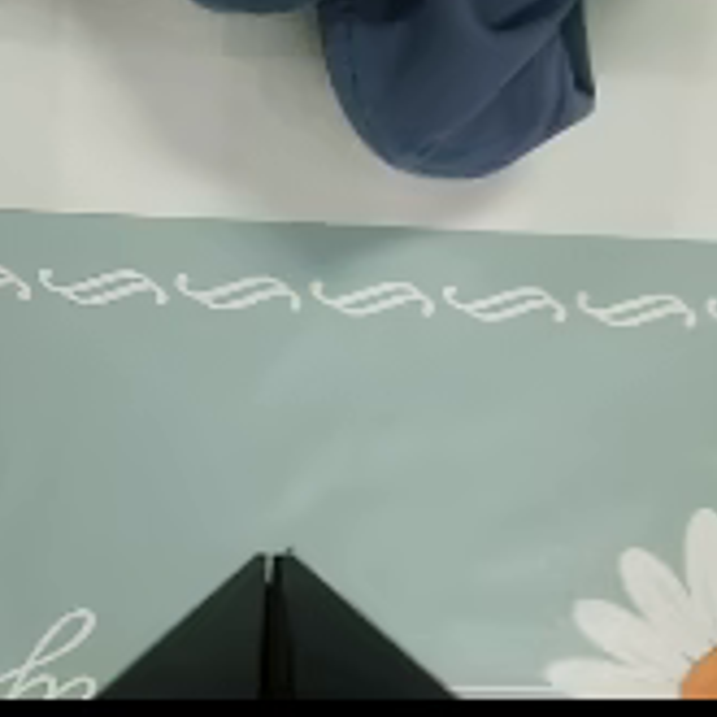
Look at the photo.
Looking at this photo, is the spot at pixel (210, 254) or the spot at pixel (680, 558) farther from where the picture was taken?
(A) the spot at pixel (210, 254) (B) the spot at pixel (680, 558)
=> B
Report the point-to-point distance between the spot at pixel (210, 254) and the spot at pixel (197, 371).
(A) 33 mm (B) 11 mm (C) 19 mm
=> A
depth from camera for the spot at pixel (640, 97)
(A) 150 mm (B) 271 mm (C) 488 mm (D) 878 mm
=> B
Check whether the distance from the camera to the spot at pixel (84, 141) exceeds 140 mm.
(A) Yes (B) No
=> A
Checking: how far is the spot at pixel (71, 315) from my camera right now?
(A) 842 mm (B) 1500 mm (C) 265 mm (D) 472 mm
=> C
